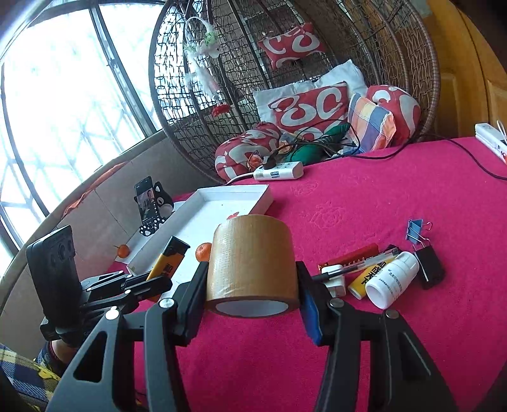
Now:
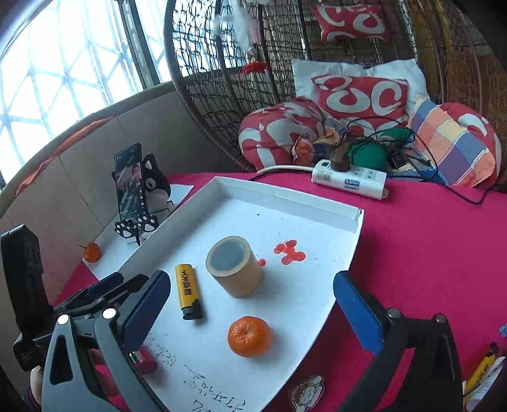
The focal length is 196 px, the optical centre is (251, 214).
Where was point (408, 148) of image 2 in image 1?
[344, 138]
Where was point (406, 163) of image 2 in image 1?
[339, 150]
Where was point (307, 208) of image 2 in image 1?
[244, 193]
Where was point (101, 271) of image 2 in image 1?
[129, 260]
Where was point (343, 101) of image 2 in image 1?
[294, 117]
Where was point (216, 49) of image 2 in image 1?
[191, 100]
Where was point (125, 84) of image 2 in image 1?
[130, 134]
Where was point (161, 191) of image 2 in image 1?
[168, 205]
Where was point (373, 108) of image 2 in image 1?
[319, 115]
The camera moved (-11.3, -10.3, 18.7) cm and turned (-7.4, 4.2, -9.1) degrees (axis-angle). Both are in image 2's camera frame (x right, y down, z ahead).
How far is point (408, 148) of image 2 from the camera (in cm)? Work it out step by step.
In image 1: (344, 138)
Lens distortion: too large to triangulate
Estimated depth ≈ 38.9 cm
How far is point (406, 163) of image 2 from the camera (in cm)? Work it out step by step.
In image 1: (339, 150)
Lens distortion: too large to triangulate
Estimated depth ≈ 35.6 cm
